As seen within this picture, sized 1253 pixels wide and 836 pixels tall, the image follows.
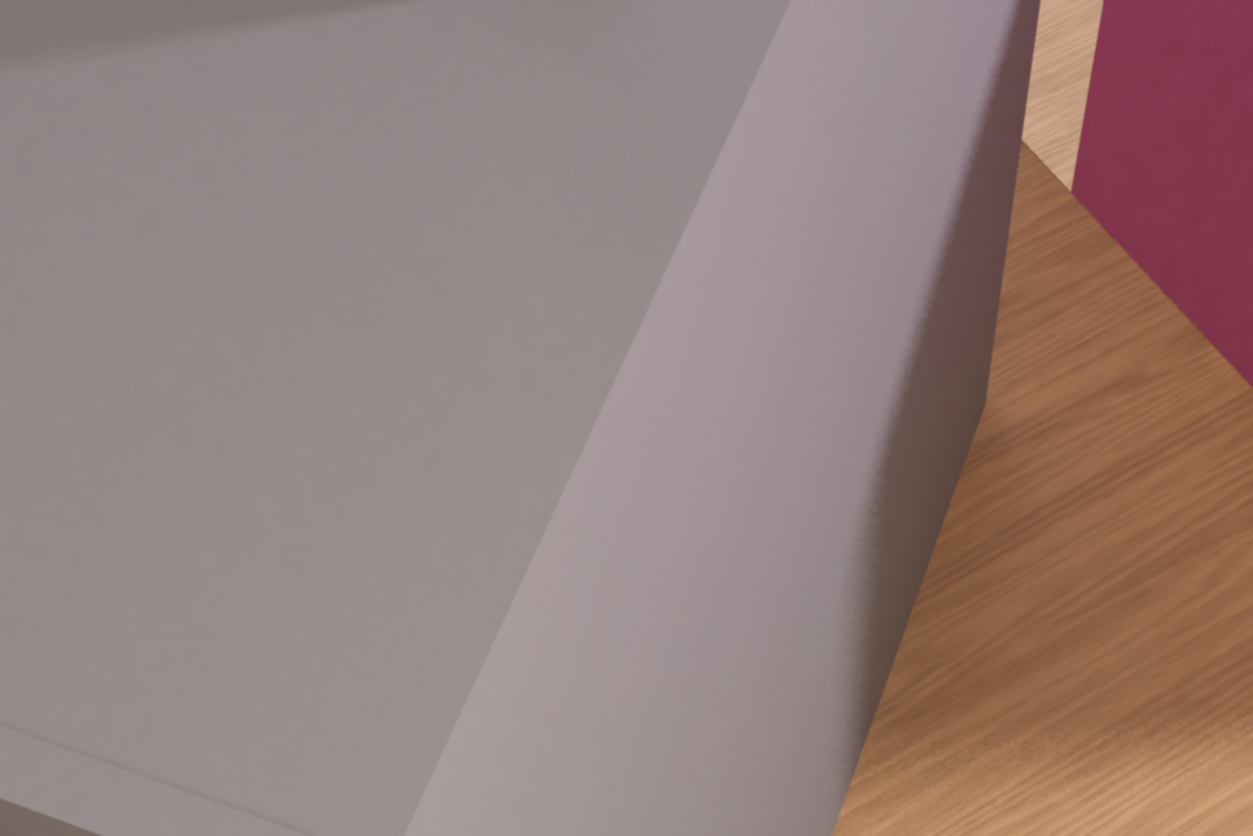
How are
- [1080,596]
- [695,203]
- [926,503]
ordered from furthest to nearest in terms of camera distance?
1. [1080,596]
2. [926,503]
3. [695,203]

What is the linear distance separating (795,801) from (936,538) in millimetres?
242

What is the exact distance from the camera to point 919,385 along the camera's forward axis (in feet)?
2.583

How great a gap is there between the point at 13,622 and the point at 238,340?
0.213 feet

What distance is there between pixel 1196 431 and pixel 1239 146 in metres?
0.261

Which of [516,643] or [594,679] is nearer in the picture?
[516,643]

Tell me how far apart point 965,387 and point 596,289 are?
0.556 metres

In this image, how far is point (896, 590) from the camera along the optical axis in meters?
0.899

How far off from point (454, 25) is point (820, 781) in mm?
467

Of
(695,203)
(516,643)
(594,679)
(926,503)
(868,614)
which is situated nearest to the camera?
(516,643)

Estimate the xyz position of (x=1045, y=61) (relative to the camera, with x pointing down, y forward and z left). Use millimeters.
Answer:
(-334, 2062, -393)

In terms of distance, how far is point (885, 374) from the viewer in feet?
2.294

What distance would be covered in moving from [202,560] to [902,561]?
54.9 centimetres

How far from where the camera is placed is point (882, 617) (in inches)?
34.58

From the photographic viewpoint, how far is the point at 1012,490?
1011 millimetres

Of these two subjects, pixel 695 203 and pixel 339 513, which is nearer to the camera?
pixel 339 513

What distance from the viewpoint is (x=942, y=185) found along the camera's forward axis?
702 mm

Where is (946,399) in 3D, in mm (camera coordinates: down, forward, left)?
(-7, 878, -127)

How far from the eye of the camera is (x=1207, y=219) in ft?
4.216

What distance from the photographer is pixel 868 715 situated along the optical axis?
931 mm

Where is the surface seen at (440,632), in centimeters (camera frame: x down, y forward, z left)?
(3.5, 36.2, 3.1)

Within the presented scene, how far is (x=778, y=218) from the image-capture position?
1.575 feet
